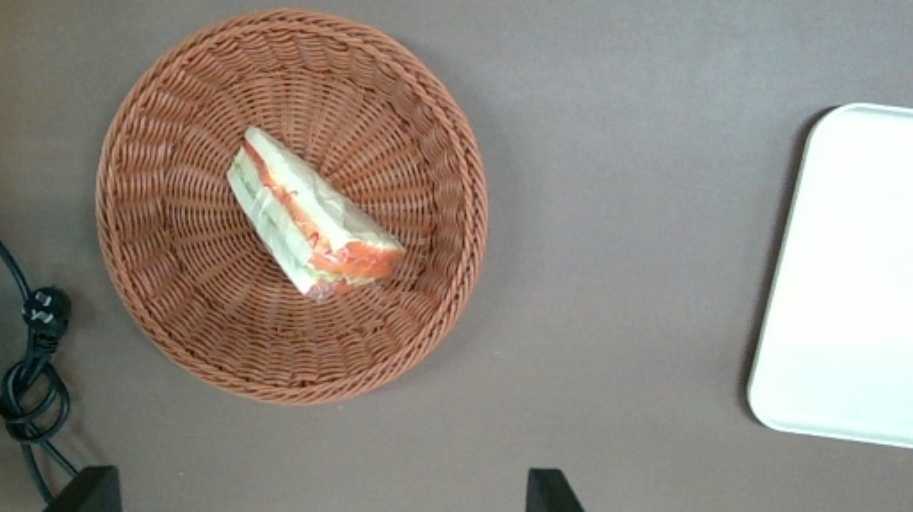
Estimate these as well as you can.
| fingertip plane to the round reddish-brown wicker basket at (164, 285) | 39cm. |
| the sandwich approach depth from the gripper tips | 30cm. |
| the round reddish-brown wicker basket lateral offset from jaws | 16cm left. |
| gripper centering move for the sandwich | 3cm left; 3cm up. |
